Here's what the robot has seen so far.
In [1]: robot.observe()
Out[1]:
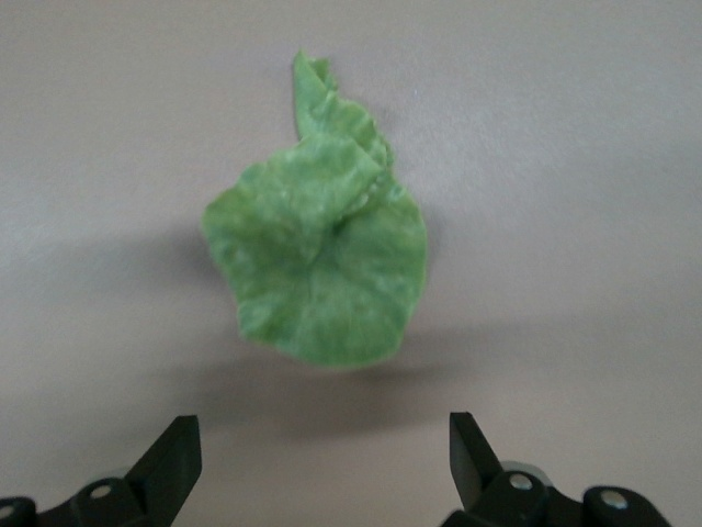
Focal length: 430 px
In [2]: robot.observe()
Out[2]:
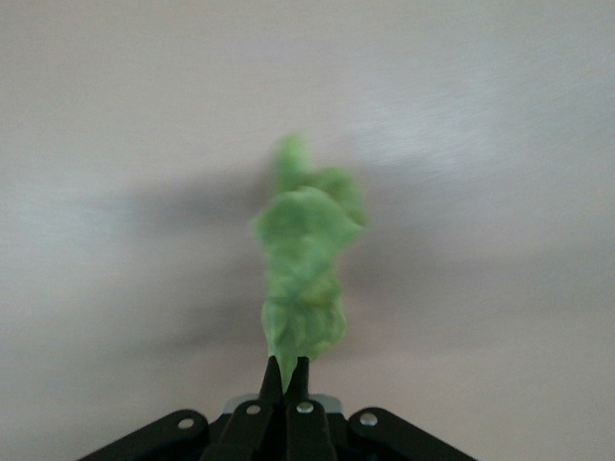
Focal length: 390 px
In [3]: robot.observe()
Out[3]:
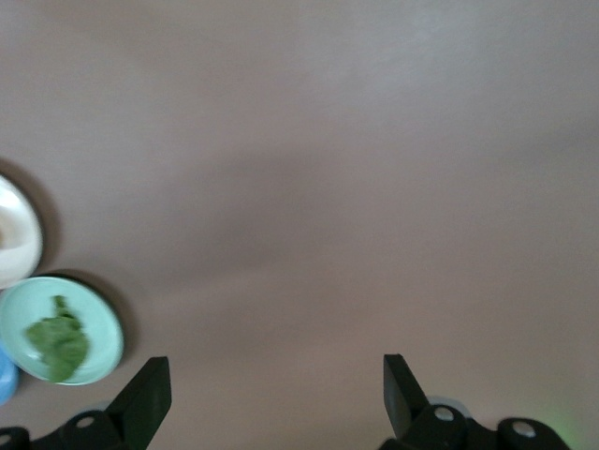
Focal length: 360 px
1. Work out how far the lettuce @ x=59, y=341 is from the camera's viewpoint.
Roughly 58.8 cm.
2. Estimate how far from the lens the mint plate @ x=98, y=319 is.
The depth is 58.1 cm.
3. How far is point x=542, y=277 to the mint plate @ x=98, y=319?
It's about 69.1 cm.
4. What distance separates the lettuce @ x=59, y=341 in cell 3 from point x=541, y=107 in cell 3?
79.4 cm or so.
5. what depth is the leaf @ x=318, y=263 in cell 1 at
About 21.2 cm.
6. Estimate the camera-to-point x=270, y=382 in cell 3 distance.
Looks like 61.2 cm.
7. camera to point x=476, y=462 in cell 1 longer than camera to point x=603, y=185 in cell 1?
No.
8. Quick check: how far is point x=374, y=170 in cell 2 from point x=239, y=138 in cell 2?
Just about 7.9 cm.
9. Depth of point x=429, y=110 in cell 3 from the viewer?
46.8 cm or so.
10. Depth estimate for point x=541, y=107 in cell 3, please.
Roughly 46.1 cm.
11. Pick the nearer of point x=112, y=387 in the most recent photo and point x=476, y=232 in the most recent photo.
Point x=476, y=232 in the most recent photo, by the look of it.
